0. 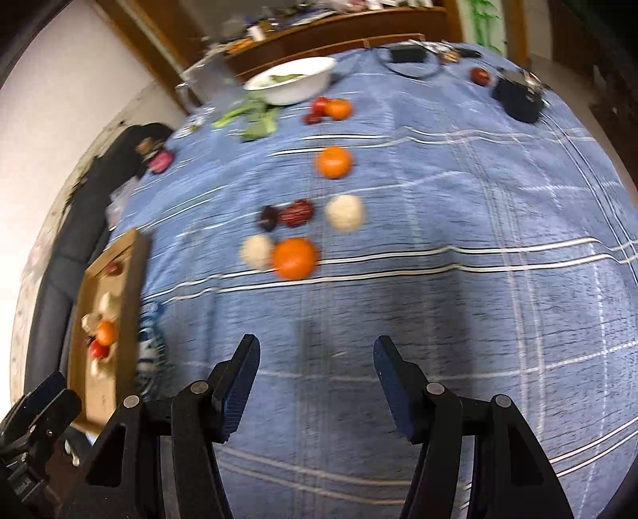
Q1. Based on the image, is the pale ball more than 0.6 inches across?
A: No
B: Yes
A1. B

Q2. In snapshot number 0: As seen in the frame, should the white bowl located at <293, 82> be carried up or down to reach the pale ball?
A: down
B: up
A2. A

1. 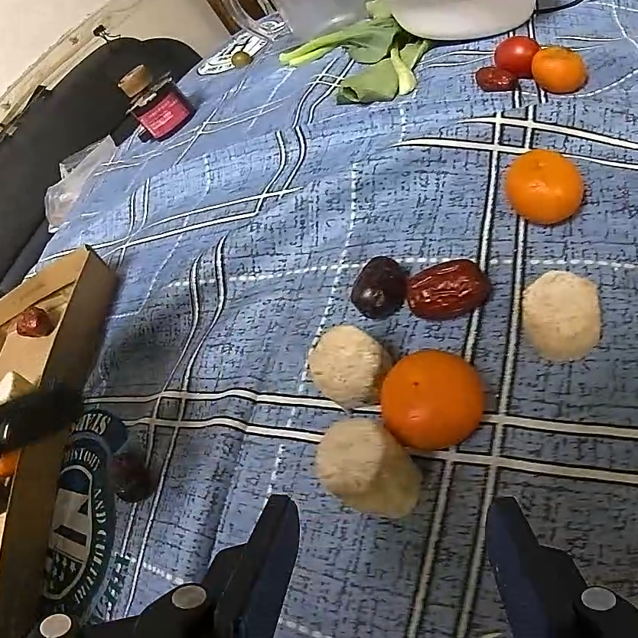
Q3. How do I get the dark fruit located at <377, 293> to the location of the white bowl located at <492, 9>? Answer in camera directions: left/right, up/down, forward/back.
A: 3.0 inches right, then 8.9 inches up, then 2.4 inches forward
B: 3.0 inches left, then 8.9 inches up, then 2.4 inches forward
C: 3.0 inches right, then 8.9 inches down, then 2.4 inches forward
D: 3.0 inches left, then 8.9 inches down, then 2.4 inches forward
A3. A

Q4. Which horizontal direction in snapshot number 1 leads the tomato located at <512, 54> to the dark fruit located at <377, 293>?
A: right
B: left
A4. B

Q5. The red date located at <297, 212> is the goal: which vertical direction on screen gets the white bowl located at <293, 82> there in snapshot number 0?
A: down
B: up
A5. A

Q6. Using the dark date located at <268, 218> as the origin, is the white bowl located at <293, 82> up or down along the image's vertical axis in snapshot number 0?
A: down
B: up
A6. B

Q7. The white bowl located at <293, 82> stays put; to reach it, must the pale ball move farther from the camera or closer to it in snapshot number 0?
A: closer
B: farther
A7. B

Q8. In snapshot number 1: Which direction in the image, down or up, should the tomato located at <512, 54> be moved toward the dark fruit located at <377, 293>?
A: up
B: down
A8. B

